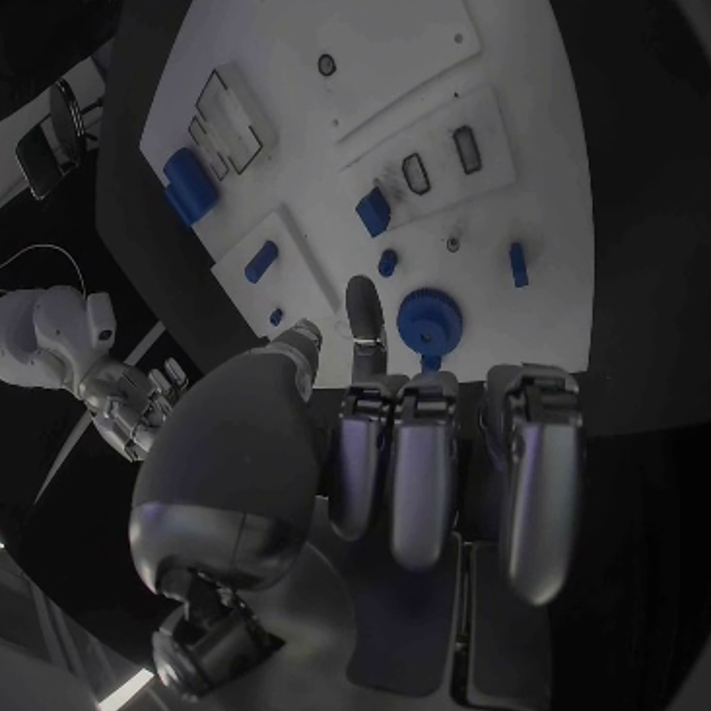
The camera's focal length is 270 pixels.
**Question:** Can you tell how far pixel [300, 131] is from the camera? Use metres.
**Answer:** 0.174 m

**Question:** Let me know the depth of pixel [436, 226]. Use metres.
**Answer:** 0.190 m

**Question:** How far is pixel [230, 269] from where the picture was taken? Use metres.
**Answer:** 0.290 m

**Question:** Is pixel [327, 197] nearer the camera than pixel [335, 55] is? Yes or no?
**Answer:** No

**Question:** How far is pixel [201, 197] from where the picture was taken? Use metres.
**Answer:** 0.219 m

